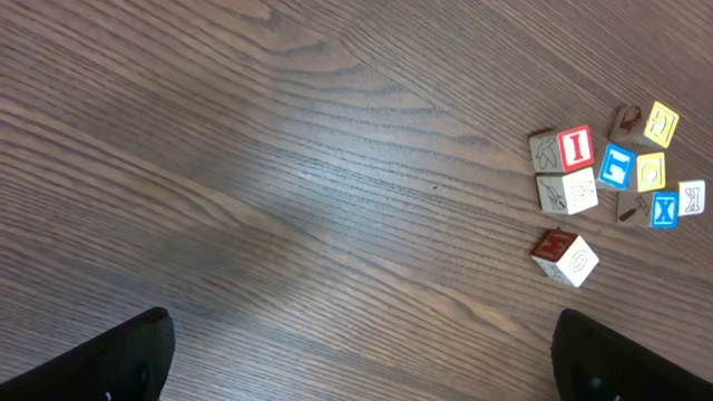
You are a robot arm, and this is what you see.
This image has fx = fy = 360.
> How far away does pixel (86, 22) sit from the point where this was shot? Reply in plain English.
The camera is 8.2 inches from pixel (86, 22).
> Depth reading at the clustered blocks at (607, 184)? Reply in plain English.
Depth: 11.1 inches.
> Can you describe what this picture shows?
Several small blocks with letters and pictures sit toward the right side of a dark wood-grain surface, with two black gripper fingers visible at the bottom corners.
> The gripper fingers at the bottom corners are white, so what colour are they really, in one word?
Black
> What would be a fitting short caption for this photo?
Toy blocks on a wooden surface
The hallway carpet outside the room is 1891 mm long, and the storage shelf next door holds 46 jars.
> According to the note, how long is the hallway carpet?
1891 mm
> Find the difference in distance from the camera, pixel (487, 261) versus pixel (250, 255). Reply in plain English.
Roughly 2.0 inches.
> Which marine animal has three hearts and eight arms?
An octopus
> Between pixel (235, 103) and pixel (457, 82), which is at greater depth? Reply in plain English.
That would be pixel (457, 82).
